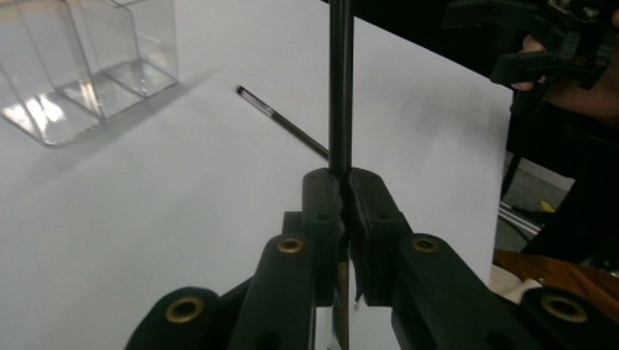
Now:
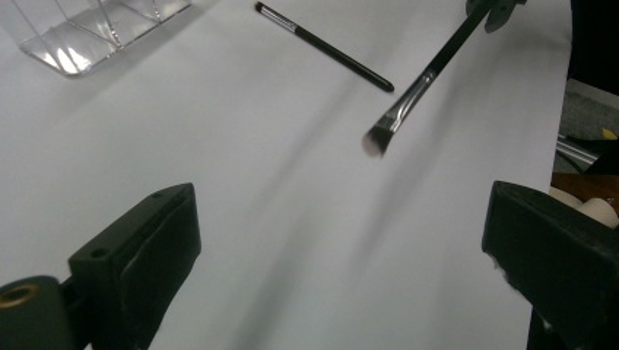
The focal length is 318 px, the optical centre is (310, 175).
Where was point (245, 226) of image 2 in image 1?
hidden
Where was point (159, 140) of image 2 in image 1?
[132, 216]
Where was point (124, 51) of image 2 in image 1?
[107, 124]
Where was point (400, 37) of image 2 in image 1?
[364, 126]
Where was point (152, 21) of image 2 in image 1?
[138, 96]
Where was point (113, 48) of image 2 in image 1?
[96, 120]
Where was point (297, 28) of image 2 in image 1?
[273, 113]
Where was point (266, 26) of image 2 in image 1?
[245, 109]
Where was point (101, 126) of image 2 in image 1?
[74, 198]
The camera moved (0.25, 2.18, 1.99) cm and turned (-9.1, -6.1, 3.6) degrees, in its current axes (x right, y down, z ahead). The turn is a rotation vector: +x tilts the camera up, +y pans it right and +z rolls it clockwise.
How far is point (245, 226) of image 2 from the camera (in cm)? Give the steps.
Same point in image 1: hidden, so can't triangulate
Depth by eye: about 18.3 cm
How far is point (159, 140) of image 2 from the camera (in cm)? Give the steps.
Same point in image 1: (132, 216)
Lens distortion: small
With the camera's turn undone = (132, 216) rotated by (9.1, 6.1, -3.6) degrees = (177, 174)
Parallax in y = 174 - 140 = 34 px
Pixels from centre = 174 - 175 = -1 px
Depth = (focal length * move down - pixels from centre * move ahead) / parallax = (318 * 2.18 - (-1) * 1.99) / 34 = (693.24 - (-1.99)) / 34 = 695.23 / 34 = 20.4 cm
